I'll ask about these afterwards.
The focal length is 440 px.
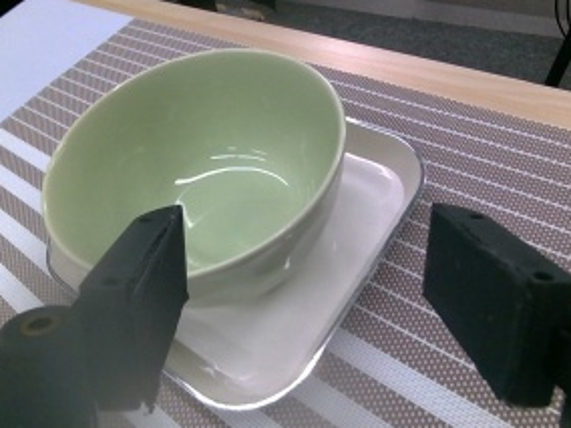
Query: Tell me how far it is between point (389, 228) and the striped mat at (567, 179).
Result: 89 millimeters
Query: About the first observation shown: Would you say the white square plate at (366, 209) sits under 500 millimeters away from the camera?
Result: Yes
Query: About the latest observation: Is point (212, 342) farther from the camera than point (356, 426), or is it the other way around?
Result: Point (212, 342)
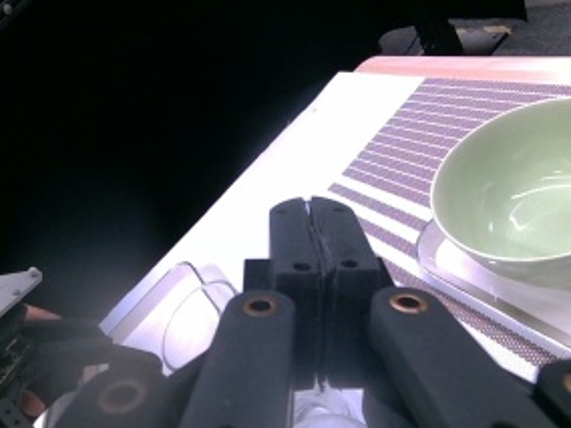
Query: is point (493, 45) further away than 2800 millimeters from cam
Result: No
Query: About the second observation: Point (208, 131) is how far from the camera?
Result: 1330 millimeters
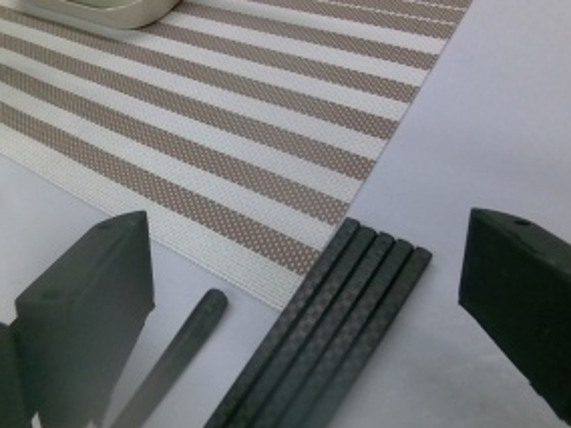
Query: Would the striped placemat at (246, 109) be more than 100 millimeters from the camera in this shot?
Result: Yes
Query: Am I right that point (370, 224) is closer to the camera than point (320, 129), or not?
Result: Yes
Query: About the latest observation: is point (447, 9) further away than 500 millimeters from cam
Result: No
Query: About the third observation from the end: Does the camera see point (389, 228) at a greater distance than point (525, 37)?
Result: No
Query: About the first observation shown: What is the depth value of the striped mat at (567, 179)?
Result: 212 millimeters
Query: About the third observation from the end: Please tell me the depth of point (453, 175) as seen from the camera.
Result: 224 millimeters
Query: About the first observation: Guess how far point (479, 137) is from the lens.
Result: 236 millimeters
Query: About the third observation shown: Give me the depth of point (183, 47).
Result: 239 millimeters
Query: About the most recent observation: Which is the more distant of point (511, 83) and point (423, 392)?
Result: Point (511, 83)
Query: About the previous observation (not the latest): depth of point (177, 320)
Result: 471 millimeters
